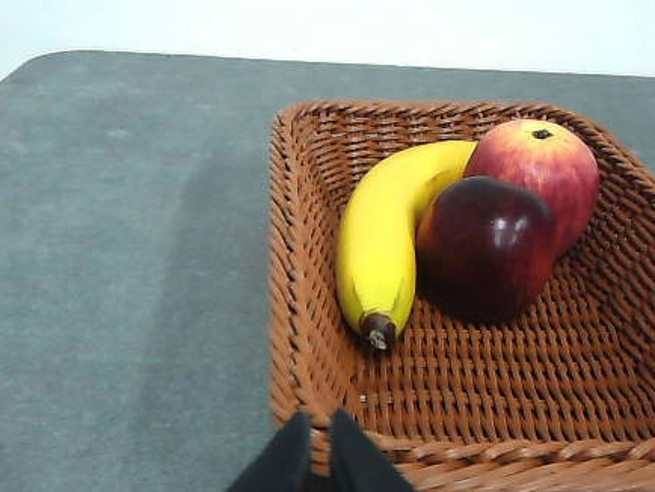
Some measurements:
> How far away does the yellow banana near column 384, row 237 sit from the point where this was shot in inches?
12.4
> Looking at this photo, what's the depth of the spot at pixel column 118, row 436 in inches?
10.6
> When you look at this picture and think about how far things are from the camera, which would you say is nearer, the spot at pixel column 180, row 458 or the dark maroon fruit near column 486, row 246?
spot at pixel column 180, row 458
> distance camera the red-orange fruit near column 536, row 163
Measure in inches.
13.3
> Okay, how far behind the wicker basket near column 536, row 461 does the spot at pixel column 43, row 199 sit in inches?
9.5
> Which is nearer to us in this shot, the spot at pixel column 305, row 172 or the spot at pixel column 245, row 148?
spot at pixel column 305, row 172
